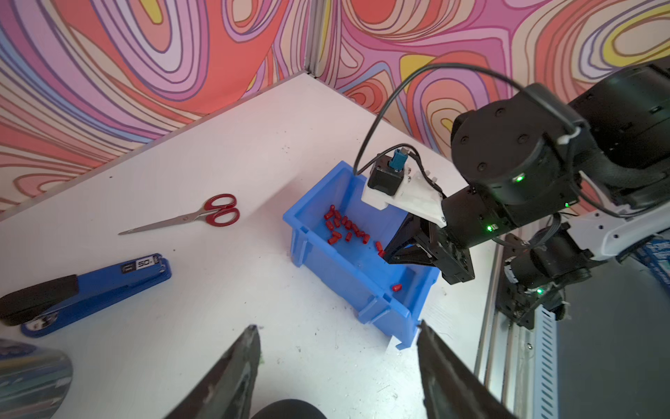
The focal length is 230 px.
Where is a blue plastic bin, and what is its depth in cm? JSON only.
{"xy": [350, 266], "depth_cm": 30.7}
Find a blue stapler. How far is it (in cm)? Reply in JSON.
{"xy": [80, 299], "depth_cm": 28.5}
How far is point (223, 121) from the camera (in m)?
0.574
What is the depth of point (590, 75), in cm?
48.9
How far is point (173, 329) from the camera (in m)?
0.320
